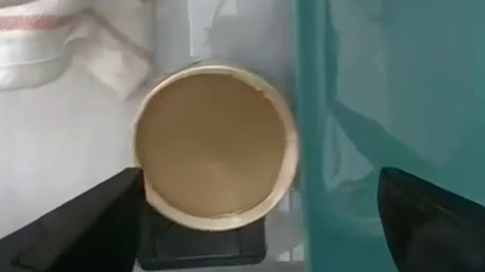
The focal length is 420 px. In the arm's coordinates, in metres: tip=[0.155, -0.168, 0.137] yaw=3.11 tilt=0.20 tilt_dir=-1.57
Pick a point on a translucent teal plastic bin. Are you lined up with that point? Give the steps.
Translucent teal plastic bin: pixel (460, 73)
Going straight down, the gripper lands at: (259, 157)
Gap right in the picture: about 0.122 m
Gap up in the picture: about 0.022 m
Picture right, in the arm's axes = (cos(yaw), sin(yaw)) = (cos(3.11), sin(3.11)) = (-1.000, 0.032)
Picture up, in the arm's axes = (-sin(yaw), cos(yaw)) = (-0.032, -1.000)
Move = gap right * picture right + gap up * picture up = 0.122 * (-1.000, 0.032) + 0.022 * (-0.032, -1.000) = (-0.123, -0.018) m
Goal = tip + move = (0.155, -0.168) + (-0.123, -0.018) = (0.032, -0.186) m
Length of the move = sqrt((-0.123)^2 + (-0.018)^2) = 0.124 m
Lined up (within 0.02 m)? 0.124 >= 0.02, so no
